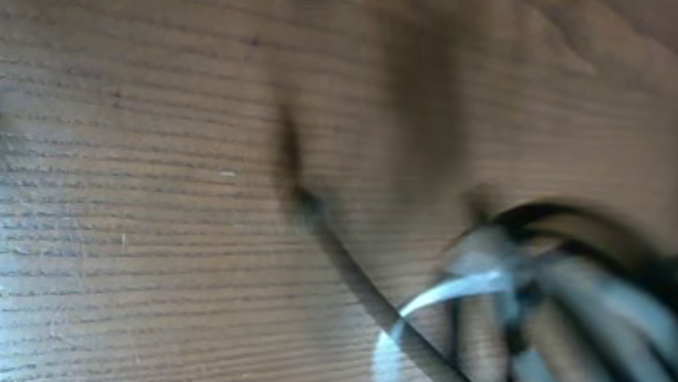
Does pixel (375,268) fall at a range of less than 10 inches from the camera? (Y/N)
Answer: Y
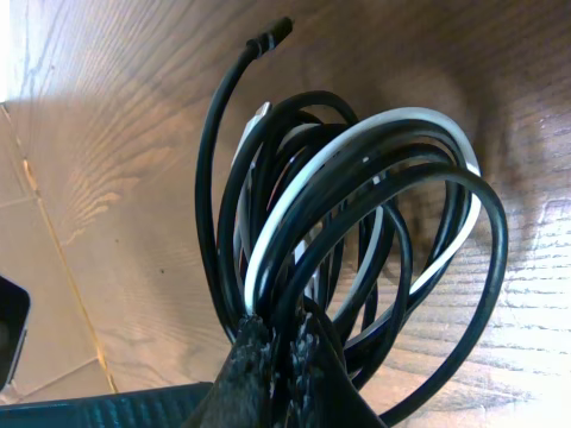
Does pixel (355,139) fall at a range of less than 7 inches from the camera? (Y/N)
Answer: Y
